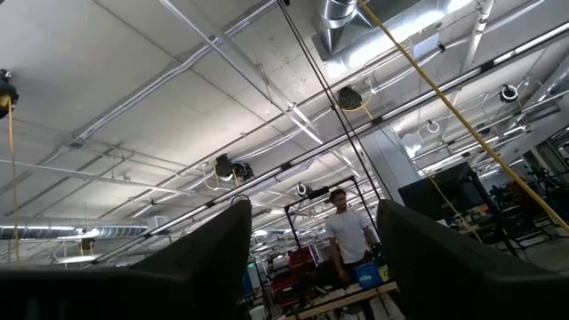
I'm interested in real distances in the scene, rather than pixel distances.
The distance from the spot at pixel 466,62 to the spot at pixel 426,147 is 147.2 centimetres.
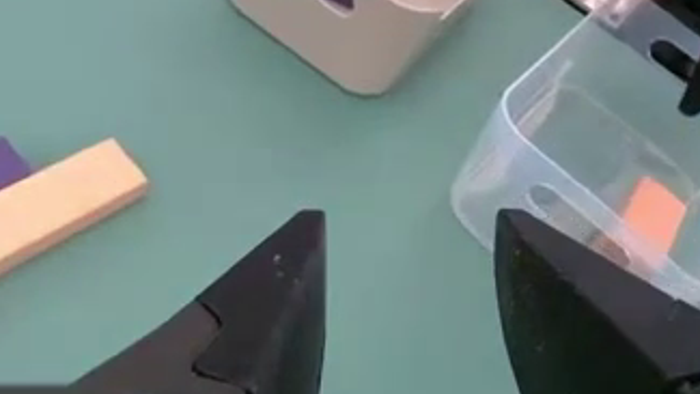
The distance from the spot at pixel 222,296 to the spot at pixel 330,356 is 25.0 centimetres.
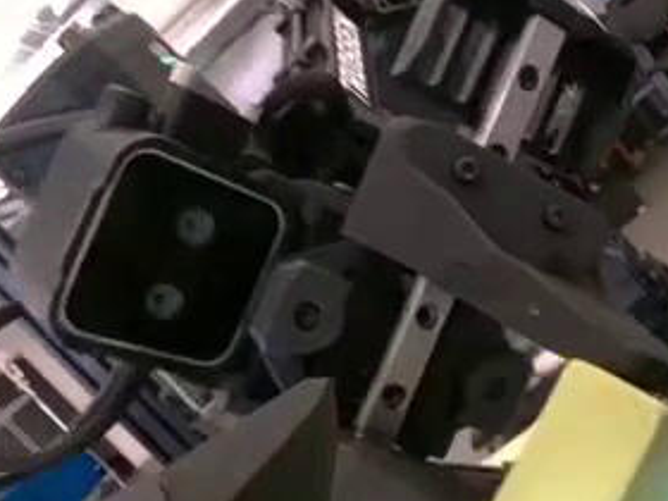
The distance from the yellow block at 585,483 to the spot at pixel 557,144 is 11.3 centimetres.
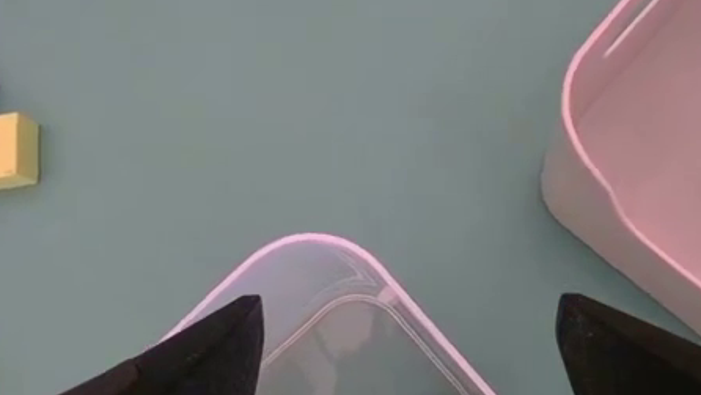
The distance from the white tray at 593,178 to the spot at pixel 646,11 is 6.8 centimetres.
